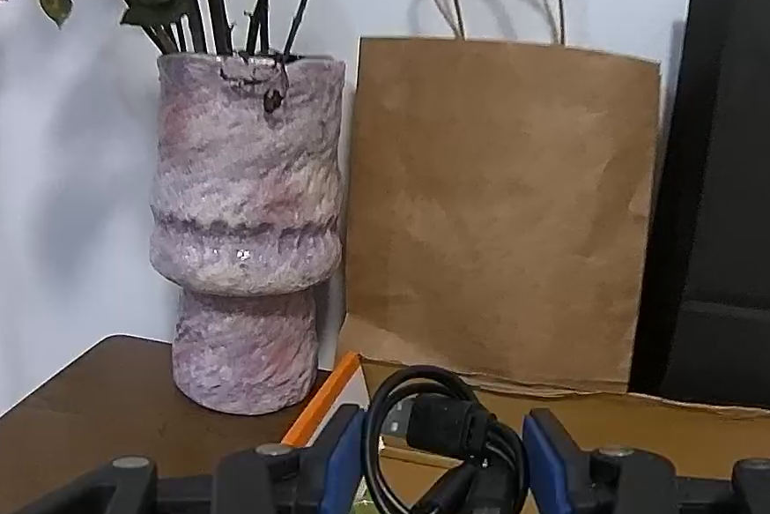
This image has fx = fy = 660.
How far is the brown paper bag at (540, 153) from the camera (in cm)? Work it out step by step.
Physical span ≈ 20.5 cm
Endpoints: (352, 137), (652, 164)
Span in pixels = √((652 - 352)² + (164 - 137)²) = 301 px
Distance from the camera = focal length × physical span / span in pixels = 660 × 20.5 / 301 = 45.0 cm
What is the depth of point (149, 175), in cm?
51.6
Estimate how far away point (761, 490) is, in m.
0.086
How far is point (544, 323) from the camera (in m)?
0.430
